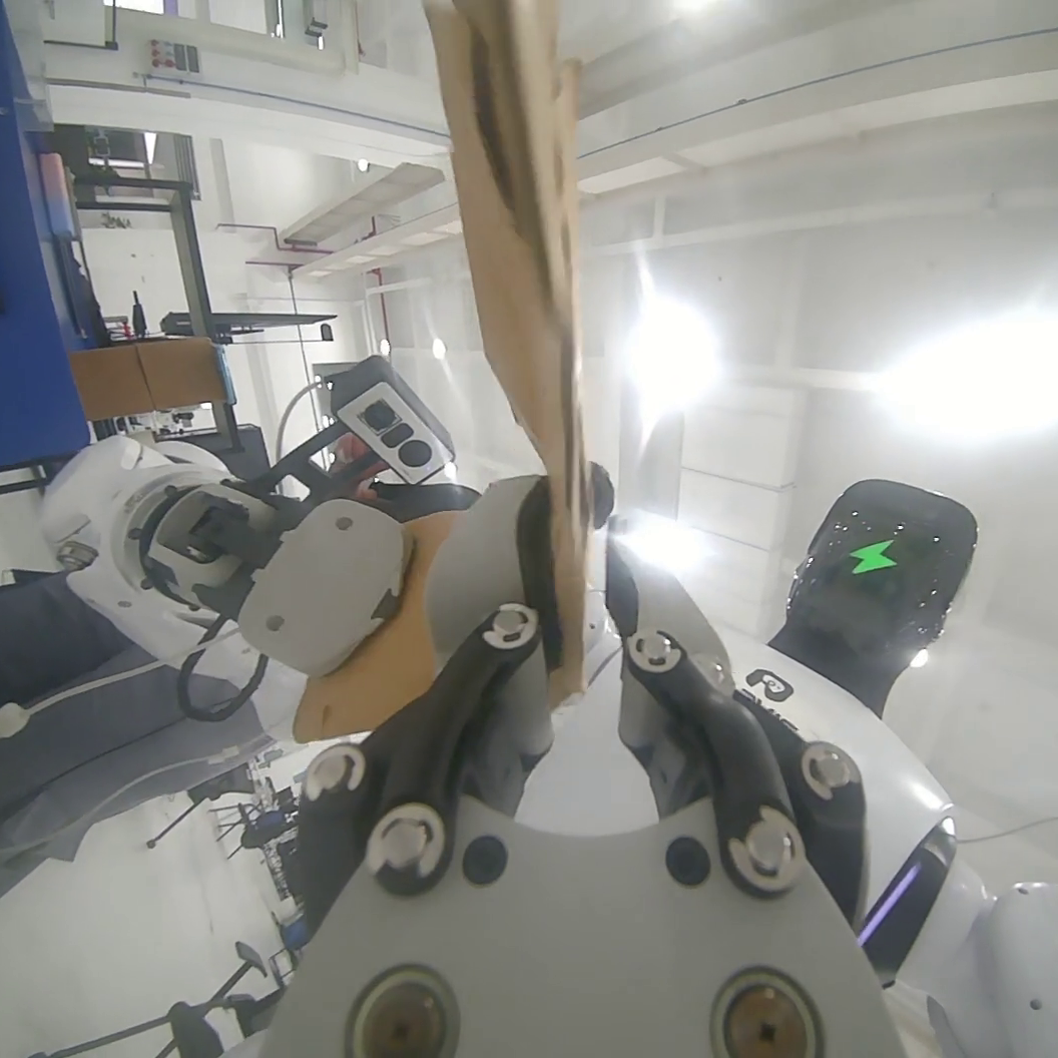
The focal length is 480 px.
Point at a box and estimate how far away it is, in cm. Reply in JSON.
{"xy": [172, 373], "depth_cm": 58.3}
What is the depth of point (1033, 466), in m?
2.493
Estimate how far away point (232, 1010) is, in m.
1.589
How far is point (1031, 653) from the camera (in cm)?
266.8
